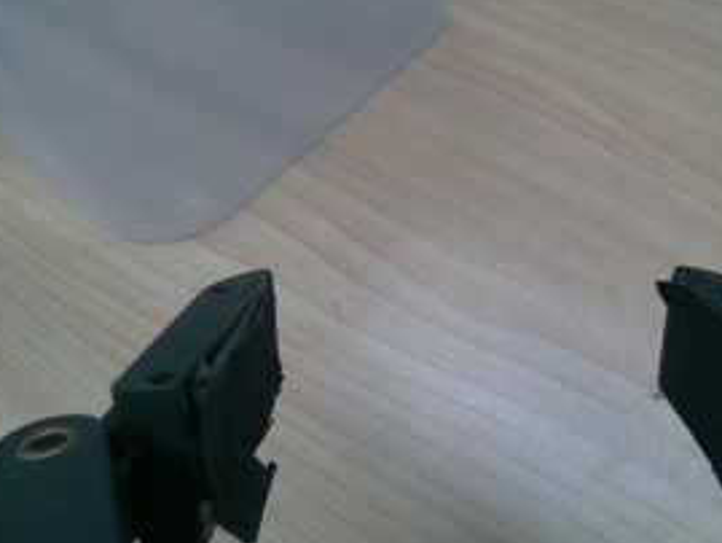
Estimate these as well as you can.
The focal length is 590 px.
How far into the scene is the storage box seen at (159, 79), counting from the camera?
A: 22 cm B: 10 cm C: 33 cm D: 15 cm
D
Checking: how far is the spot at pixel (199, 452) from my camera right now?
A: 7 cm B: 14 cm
A
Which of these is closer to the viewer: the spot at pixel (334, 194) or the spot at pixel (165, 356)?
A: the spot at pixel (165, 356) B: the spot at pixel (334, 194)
A
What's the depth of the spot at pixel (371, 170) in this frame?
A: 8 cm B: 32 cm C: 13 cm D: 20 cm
D
